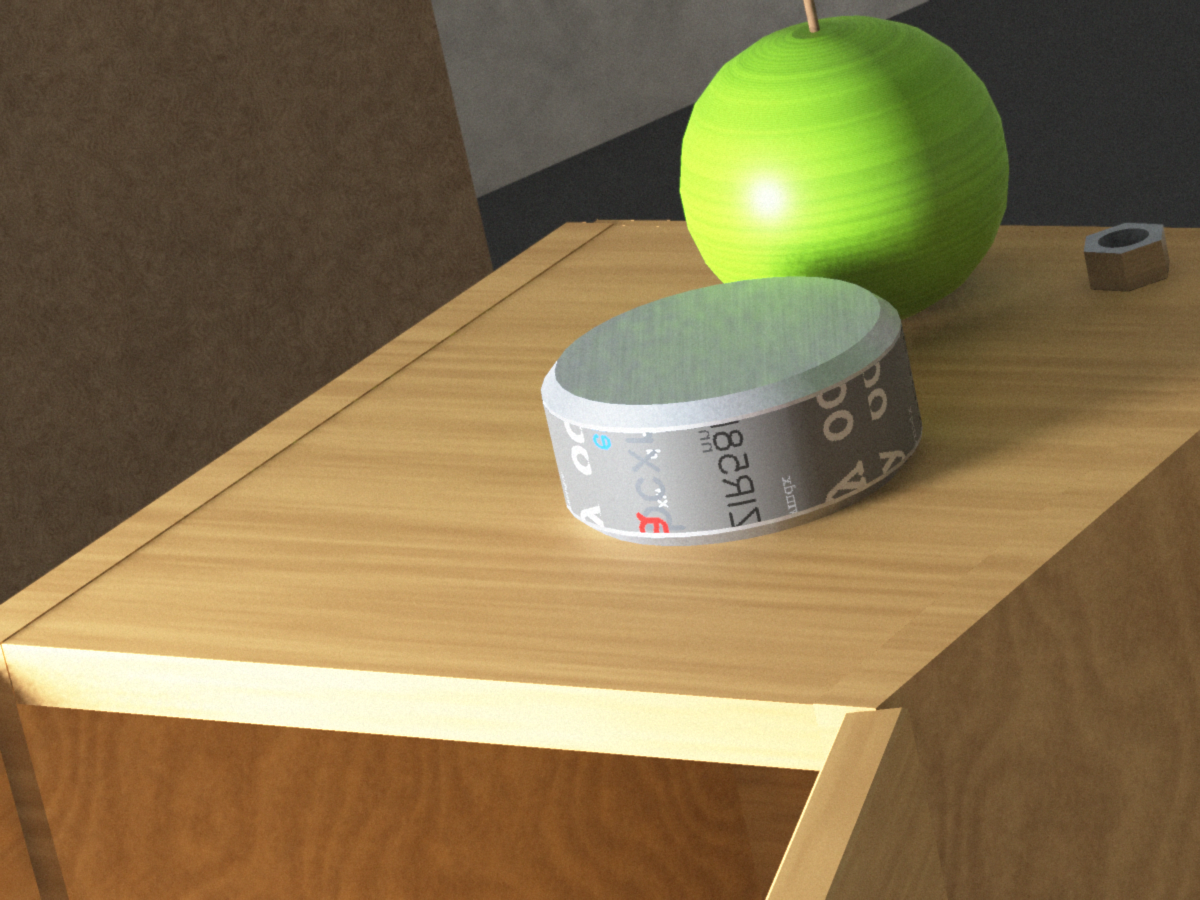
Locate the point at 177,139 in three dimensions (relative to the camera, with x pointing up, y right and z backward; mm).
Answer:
(222, -302, -3914)

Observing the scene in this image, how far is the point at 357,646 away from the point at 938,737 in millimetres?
147

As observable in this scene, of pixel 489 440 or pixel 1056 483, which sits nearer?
pixel 1056 483

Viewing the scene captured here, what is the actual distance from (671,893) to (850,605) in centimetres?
32.8

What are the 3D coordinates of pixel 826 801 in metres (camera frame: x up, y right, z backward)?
(-0.071, 0.046, -1.103)

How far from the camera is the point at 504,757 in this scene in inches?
56.86

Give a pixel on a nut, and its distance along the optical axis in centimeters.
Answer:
[1126, 257], 134.0 centimeters

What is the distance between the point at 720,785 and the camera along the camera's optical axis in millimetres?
1527

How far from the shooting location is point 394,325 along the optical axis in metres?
4.026

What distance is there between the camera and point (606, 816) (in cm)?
148.3

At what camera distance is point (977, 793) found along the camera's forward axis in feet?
3.852

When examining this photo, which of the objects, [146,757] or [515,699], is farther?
[146,757]

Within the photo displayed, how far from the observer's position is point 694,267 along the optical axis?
142.9 cm

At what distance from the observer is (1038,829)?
119.5 centimetres

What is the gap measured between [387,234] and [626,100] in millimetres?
1833

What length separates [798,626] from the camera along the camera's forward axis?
119.1 cm

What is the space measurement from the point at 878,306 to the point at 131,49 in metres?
2.659

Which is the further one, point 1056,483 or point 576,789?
point 576,789
